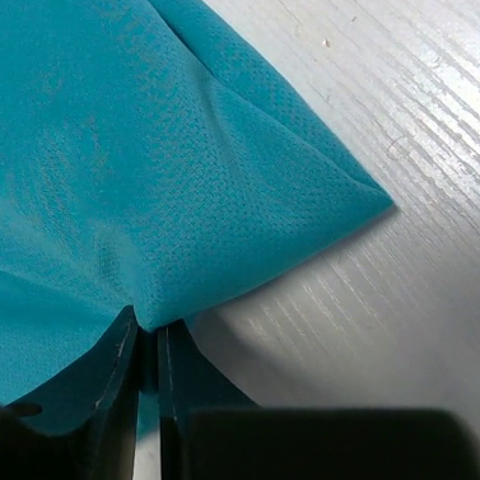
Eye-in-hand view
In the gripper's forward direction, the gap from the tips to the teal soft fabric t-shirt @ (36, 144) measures 2.1 inches.
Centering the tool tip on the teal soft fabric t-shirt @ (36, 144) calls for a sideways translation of 1.6 inches to the left.
